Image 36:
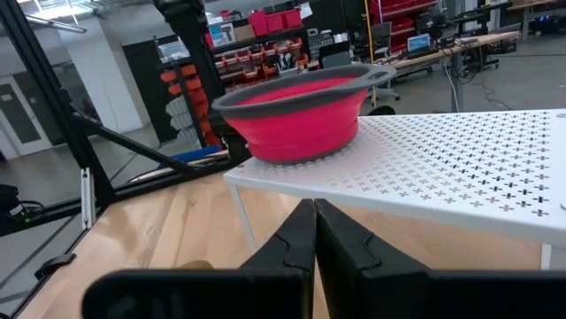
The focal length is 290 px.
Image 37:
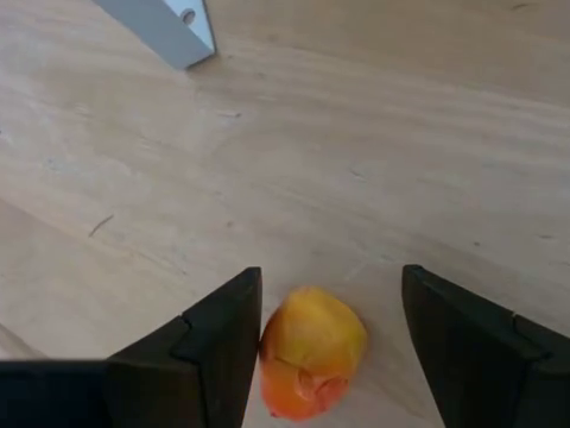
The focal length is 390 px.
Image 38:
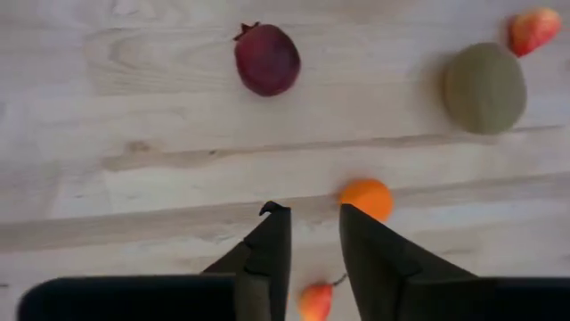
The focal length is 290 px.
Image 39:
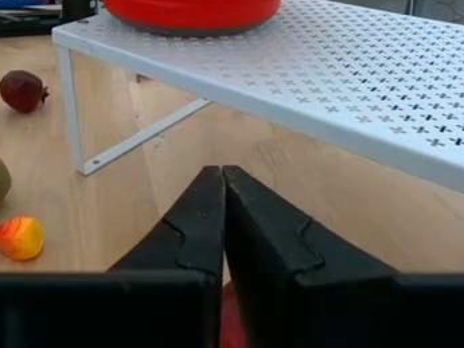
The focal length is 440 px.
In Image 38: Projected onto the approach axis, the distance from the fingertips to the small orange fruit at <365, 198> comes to 0.11 m.
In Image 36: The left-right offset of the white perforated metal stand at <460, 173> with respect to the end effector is 0.13 m to the right.
